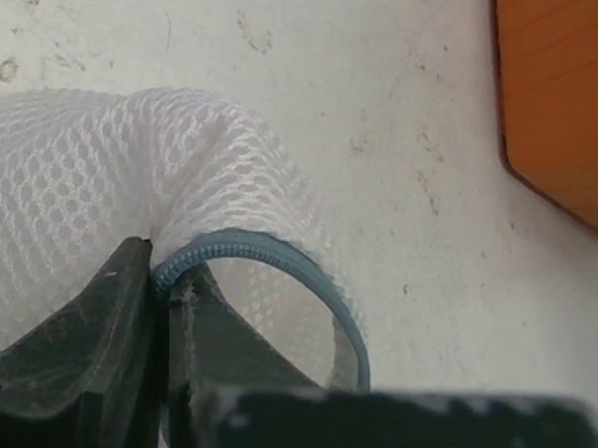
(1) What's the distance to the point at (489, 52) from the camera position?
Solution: 21.4 inches
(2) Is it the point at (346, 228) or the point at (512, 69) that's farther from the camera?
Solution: the point at (512, 69)
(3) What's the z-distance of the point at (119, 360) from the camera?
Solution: 3.3 inches
